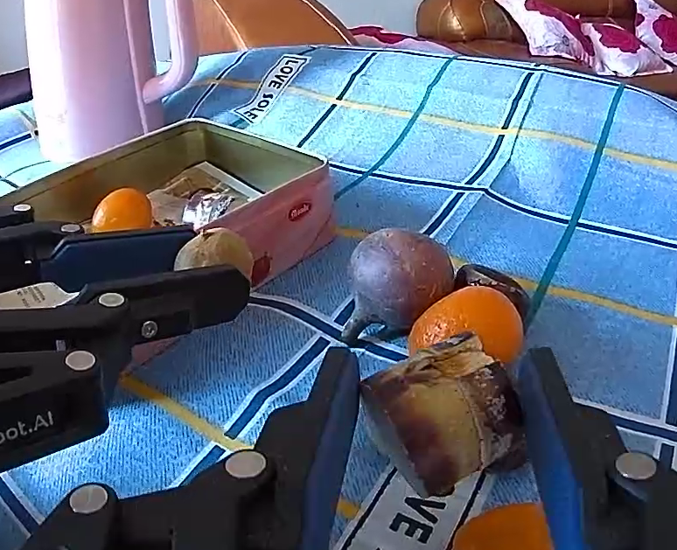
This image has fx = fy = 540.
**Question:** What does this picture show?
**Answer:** Black and blue robot grippers are working over a table with a blue checked cloth, with pieces of produce and an open tin on it.

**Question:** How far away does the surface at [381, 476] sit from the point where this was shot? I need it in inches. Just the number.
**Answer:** 7.1

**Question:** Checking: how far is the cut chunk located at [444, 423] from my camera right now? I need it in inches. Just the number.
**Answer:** 4.2

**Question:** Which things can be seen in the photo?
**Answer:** Robot grippers, small orange fruits, a purple root-like item, a cut brownish chunk, an open tin, a pink jug, a checked tablecloth and patterned cushions.

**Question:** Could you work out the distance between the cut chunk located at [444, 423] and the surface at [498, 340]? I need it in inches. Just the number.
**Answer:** 3.6

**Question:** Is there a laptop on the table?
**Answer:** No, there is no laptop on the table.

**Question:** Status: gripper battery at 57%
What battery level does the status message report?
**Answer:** 57%

